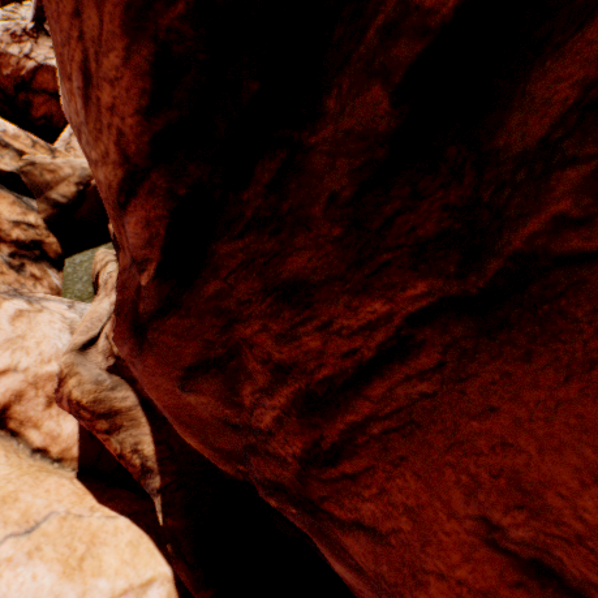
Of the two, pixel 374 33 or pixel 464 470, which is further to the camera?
pixel 374 33

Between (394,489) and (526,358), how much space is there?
1.47 meters

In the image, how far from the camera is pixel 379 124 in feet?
10.9

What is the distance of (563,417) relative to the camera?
237 centimetres

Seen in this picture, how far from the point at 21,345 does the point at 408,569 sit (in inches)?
442

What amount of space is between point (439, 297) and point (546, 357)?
30.5 inches

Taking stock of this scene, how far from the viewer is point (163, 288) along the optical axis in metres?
5.06

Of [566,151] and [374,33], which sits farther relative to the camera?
[374,33]

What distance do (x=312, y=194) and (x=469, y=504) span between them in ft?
9.05

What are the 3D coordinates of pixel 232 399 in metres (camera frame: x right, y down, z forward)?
(-0.76, 1.15, 4.59)

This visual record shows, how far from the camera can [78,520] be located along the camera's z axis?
7.43 meters

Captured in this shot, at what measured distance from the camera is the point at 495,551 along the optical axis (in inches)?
104

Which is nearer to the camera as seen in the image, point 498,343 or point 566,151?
point 566,151

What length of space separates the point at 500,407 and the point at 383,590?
6.91 feet

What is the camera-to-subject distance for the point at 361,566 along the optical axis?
12.1 ft

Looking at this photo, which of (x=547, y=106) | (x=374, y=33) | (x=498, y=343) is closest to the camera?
(x=547, y=106)

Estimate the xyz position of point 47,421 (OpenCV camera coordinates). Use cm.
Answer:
(-628, 307, 969)

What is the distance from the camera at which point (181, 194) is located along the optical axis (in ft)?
14.4

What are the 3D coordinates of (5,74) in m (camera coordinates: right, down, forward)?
(-19.28, -14.51, 27.77)

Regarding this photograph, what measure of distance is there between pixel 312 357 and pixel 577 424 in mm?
1869

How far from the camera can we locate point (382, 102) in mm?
3210

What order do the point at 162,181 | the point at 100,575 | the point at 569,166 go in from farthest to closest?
1. the point at 100,575
2. the point at 162,181
3. the point at 569,166

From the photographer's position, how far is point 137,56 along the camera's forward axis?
3.37 m
